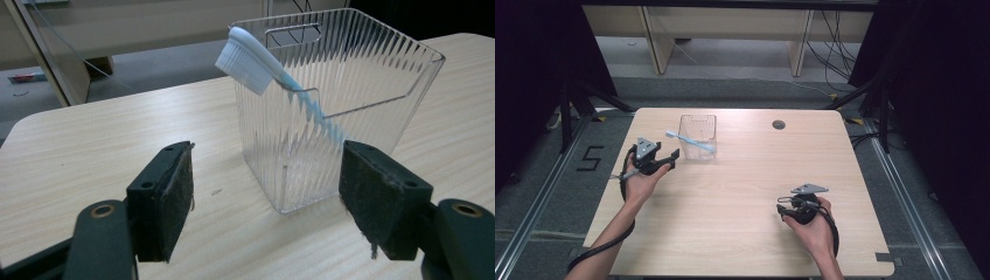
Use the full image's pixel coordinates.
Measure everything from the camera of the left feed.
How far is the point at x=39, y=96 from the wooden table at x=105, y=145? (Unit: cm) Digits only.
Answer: 186.9
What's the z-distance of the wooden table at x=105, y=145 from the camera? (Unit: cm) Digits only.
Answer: 25.6
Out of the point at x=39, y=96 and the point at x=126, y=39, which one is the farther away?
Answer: point at x=39, y=96
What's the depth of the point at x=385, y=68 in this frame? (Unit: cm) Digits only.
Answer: 19.1
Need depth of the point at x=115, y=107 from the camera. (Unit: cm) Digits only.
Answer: 31.6
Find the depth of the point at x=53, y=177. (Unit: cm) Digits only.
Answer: 22.1
